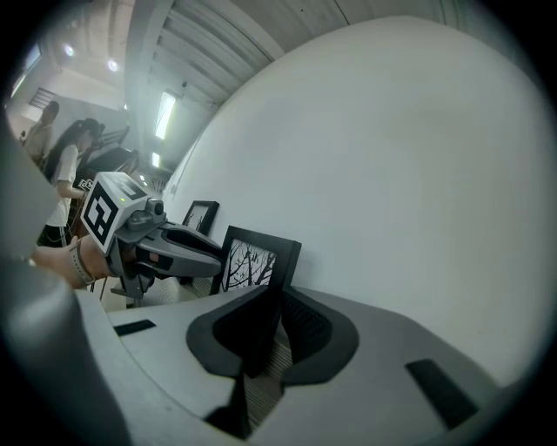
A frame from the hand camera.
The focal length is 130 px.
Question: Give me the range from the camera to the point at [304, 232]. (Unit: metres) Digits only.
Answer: 0.143

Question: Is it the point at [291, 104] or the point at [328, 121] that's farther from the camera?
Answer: point at [291, 104]

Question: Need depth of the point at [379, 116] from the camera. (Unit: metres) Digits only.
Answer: 0.118

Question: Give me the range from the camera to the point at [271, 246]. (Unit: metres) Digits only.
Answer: 0.129

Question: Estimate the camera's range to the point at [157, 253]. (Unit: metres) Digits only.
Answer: 0.109

